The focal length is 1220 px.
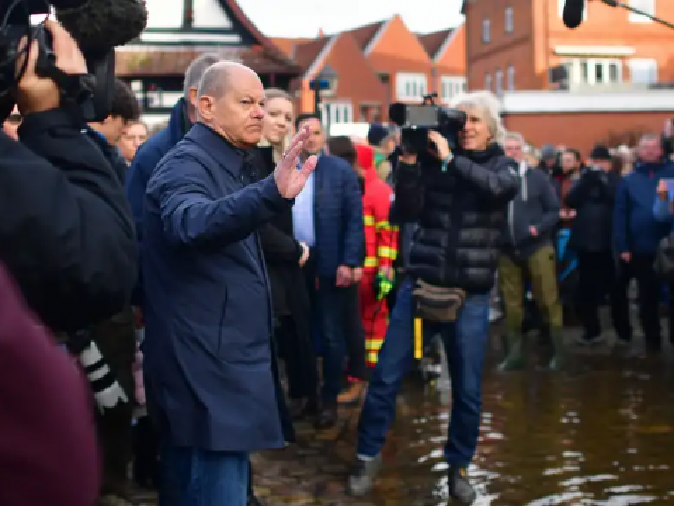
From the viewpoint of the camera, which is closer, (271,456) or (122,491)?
(122,491)

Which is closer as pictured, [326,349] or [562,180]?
[326,349]

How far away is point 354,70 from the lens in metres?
66.9

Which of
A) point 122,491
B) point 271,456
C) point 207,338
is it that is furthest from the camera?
point 271,456

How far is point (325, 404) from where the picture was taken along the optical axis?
806 centimetres

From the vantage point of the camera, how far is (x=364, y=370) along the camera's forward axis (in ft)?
28.3

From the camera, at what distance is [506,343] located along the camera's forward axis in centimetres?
1178

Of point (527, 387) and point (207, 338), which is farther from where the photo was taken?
point (527, 387)

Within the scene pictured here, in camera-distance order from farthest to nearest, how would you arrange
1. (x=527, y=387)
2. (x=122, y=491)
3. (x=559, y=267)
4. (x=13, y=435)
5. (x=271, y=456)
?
(x=559, y=267) > (x=527, y=387) > (x=271, y=456) > (x=122, y=491) > (x=13, y=435)

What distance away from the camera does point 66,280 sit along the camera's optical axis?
2.14 meters

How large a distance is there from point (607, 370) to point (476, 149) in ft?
15.0

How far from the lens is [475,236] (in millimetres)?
6146

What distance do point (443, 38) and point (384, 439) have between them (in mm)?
74555

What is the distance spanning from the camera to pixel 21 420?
1.12 metres

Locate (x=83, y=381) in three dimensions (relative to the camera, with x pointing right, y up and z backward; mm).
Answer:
(-271, -137, -1301)

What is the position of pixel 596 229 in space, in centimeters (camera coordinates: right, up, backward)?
(253, 23, -1183)

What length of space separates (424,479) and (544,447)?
3.56 ft

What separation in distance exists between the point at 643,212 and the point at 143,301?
7.76m

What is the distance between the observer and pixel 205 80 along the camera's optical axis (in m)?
4.38

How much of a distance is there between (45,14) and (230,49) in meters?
28.4

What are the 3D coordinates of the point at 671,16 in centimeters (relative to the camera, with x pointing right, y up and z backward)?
(1469, 1038, -5318)

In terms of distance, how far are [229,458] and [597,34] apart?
1998 inches

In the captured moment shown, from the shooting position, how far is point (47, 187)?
201 cm
